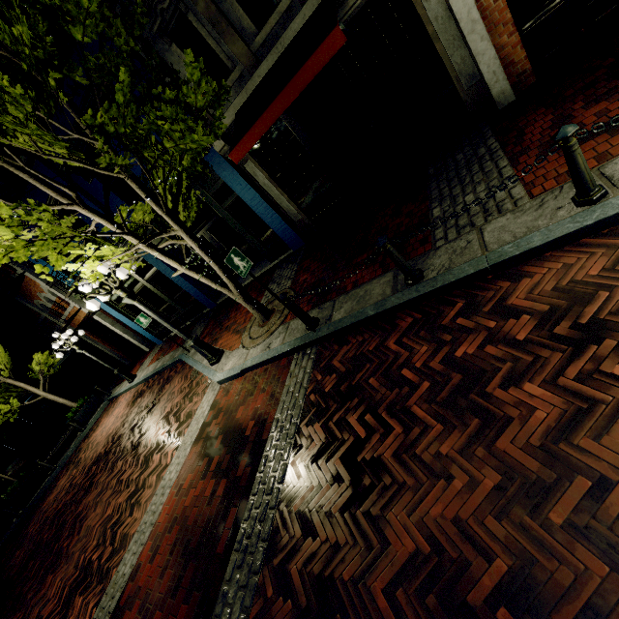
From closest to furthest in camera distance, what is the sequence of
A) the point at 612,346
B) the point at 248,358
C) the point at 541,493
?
the point at 541,493
the point at 612,346
the point at 248,358

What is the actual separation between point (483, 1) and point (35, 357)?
1970 centimetres

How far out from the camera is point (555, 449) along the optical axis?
7.36 ft

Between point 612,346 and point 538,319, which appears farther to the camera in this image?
point 538,319

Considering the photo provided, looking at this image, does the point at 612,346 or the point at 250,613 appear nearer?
the point at 612,346

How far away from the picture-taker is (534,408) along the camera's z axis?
2500 mm

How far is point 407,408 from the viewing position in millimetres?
3324

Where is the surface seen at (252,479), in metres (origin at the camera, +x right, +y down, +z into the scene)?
(-0.79, 2.37, 4.32)

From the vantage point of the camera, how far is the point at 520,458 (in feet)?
7.70

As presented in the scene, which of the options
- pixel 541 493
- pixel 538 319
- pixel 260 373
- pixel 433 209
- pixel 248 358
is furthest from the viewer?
pixel 248 358

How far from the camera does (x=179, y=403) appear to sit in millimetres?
8414

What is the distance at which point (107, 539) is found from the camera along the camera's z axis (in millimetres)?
6238

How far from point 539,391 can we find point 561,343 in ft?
1.60

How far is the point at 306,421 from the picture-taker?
434 centimetres

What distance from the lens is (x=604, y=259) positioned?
287 cm

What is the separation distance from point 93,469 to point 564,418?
12.7 meters

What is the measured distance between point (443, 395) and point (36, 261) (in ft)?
53.7

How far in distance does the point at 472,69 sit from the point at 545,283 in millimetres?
5304

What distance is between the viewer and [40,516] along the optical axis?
10945 mm

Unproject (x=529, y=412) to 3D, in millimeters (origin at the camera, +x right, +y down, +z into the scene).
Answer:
(1782, 834, 2506)

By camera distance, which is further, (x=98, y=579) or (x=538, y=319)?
(x=98, y=579)

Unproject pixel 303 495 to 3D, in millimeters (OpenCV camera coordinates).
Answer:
(-72, 2134, 3547)

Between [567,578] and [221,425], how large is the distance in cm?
526
